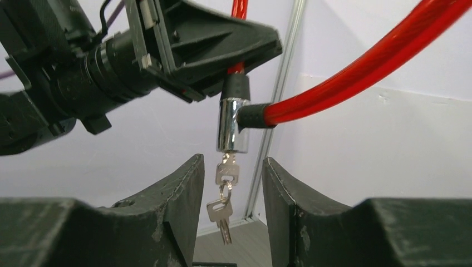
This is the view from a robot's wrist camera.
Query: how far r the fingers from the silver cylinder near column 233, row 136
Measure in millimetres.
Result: approximately 26 millimeters
